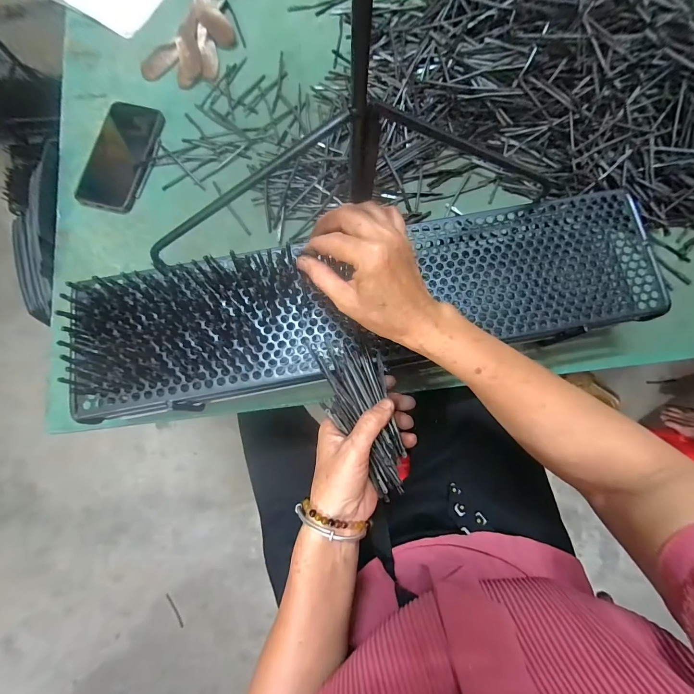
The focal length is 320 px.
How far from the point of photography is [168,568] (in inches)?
36.13

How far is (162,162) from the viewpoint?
45.2cm

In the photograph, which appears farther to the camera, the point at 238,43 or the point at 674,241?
the point at 238,43

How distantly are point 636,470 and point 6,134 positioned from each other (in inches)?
67.80

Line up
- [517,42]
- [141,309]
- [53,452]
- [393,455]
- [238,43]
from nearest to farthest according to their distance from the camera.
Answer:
[393,455] → [141,309] → [517,42] → [238,43] → [53,452]

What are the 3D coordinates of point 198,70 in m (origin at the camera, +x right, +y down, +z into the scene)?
(-0.226, -0.419, 0.482)

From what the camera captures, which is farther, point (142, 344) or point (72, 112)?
point (72, 112)

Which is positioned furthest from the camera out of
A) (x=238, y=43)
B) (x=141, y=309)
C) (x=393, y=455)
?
(x=238, y=43)

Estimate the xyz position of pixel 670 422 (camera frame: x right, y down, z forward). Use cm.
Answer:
(90.4, 21.0, 88.6)

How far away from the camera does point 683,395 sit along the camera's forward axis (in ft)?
3.313

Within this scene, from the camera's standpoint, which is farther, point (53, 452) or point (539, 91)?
point (53, 452)

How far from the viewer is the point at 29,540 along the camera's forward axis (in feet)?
3.008

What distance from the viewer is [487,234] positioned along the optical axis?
33.9 cm

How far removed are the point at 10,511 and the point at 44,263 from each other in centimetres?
100.3

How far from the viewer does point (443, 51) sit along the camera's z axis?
1.487 feet

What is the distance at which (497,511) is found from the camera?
0.383 metres

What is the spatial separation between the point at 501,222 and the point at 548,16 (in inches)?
12.53

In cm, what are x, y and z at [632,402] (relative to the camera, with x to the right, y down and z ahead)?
(94.6, 18.2, 105.2)

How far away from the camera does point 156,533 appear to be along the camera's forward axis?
0.926 metres

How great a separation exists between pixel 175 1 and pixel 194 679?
5.271 feet

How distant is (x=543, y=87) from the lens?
1.443ft

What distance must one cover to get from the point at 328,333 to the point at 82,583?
3.843 ft

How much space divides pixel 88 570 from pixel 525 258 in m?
1.322
